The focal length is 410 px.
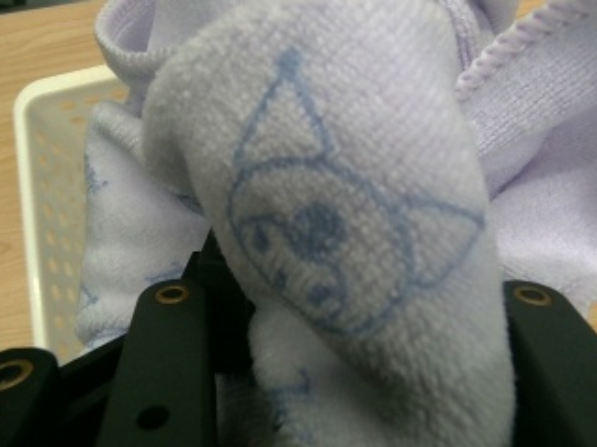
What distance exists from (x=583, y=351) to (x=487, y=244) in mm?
23

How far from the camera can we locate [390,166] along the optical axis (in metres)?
0.058

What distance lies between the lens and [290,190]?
6.1 centimetres

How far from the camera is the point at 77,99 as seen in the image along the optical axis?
256 millimetres

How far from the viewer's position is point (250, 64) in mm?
60

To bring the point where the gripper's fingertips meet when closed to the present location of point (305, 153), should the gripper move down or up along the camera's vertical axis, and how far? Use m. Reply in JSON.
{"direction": "up", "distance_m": 0.018}

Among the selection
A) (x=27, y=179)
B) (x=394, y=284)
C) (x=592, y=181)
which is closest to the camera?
(x=394, y=284)

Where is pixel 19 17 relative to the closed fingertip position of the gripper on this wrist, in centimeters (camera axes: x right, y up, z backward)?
(-23.4, 17.6, -20.7)

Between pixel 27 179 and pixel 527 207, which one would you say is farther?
pixel 27 179

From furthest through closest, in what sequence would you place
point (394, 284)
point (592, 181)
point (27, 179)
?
point (27, 179)
point (592, 181)
point (394, 284)

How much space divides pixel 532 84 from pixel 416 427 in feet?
0.219

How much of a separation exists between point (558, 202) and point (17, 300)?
311mm

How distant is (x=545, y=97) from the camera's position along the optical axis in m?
0.081

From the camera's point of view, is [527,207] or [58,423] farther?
[527,207]

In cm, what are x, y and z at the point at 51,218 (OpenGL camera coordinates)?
(-16.3, 0.3, -26.0)

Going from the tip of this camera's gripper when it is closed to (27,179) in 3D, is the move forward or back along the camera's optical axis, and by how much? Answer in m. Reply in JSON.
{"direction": "forward", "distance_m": 0.135}

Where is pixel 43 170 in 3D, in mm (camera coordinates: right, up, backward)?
(-167, 35, -258)

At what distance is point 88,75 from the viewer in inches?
9.77

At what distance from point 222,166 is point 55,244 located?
0.806ft

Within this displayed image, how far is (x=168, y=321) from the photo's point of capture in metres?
0.071

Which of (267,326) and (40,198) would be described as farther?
(40,198)

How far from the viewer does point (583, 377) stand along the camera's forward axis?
0.192 ft

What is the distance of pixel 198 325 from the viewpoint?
2.78 inches

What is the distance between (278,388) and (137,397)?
0.95 inches

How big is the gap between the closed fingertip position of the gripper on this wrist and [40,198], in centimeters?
22.3

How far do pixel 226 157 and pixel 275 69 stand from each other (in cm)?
1.5

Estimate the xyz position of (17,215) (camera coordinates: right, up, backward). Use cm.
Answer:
(-20.2, 0.6, -28.3)
